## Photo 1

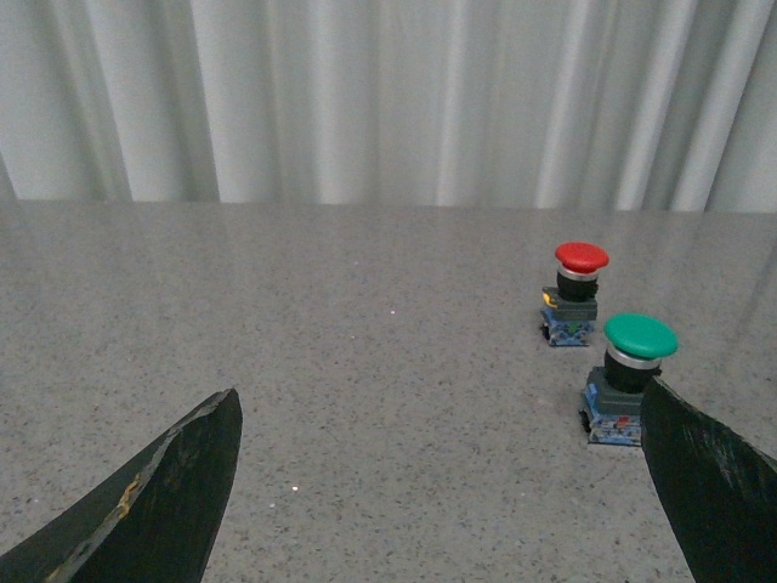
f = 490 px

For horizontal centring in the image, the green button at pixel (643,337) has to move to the left.
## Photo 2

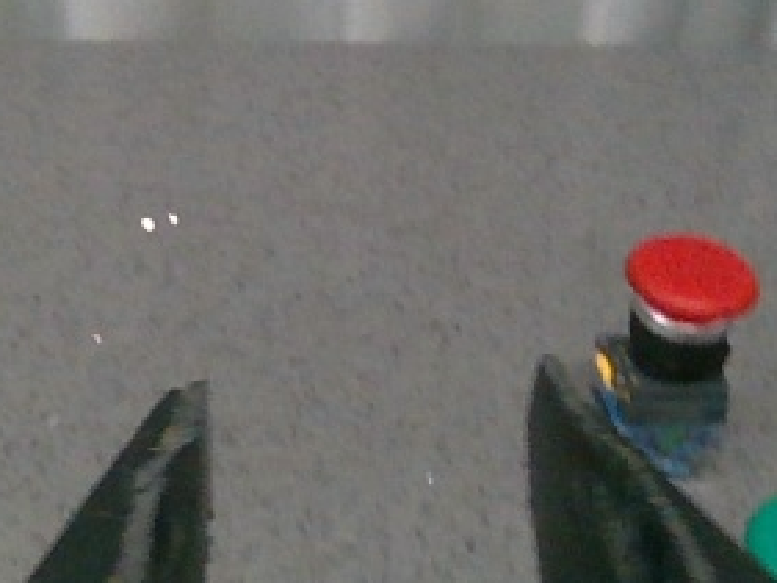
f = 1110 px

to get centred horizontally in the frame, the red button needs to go left.
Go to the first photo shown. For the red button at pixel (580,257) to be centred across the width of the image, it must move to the left.
